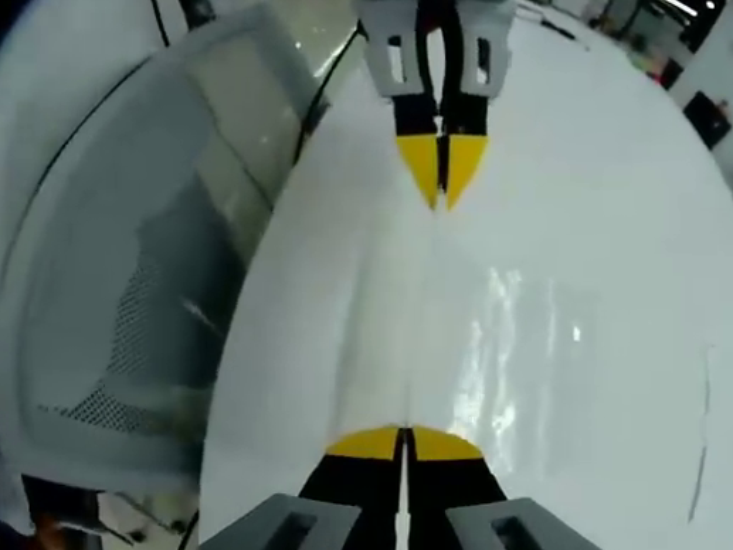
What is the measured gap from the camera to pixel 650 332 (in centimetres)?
21.6

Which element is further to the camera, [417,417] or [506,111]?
[506,111]

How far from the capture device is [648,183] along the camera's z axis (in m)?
0.32

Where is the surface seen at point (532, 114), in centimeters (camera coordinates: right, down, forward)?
(23.5, -24.1, 34.6)

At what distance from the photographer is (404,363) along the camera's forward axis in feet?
0.69

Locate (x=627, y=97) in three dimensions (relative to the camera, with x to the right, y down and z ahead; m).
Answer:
(0.675, -0.493, 0.463)

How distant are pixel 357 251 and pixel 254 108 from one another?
0.838 feet

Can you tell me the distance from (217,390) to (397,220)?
0.20 m

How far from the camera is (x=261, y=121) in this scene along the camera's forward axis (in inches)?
13.82

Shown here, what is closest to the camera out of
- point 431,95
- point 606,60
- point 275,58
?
point 431,95

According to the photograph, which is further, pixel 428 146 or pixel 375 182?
pixel 375 182

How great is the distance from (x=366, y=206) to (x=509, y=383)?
192mm

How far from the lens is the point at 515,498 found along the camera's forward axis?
6.46 inches

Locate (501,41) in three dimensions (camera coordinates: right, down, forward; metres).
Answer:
(0.065, -0.123, 0.109)

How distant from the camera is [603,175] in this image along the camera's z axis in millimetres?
307

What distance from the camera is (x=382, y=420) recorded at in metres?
0.19

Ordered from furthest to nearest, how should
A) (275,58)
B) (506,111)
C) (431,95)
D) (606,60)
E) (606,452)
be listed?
(606,60), (506,111), (275,58), (606,452), (431,95)

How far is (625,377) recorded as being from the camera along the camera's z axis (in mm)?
199

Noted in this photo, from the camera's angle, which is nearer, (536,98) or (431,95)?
(431,95)

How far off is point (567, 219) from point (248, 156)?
1.347ft

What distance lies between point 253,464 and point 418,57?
0.28 m

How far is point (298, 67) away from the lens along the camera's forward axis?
0.994ft

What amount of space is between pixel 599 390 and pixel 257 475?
29.4cm
